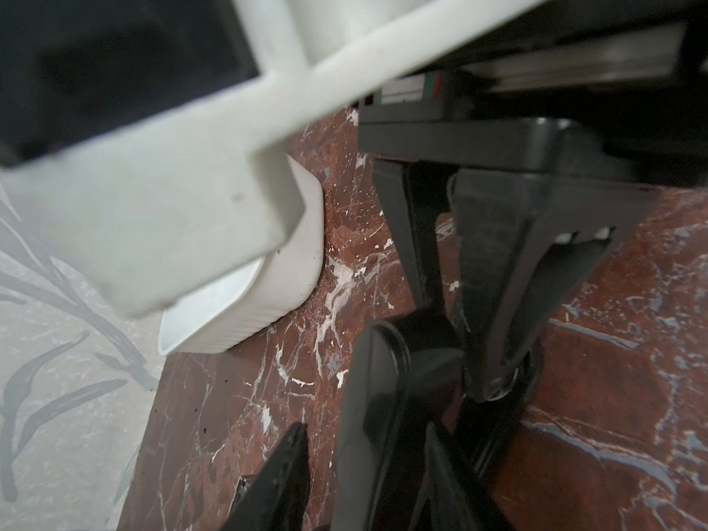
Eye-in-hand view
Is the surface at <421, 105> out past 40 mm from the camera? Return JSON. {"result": true}
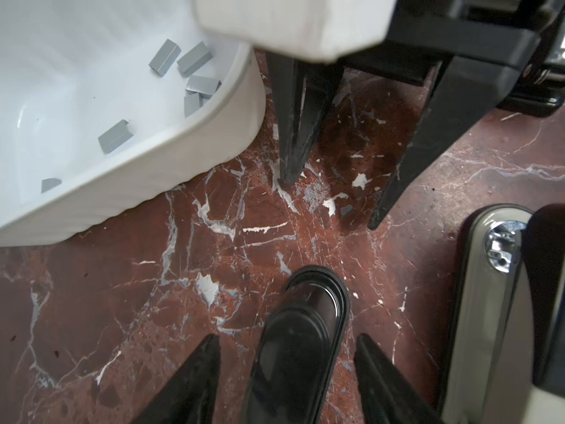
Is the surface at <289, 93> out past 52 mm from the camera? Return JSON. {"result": true}
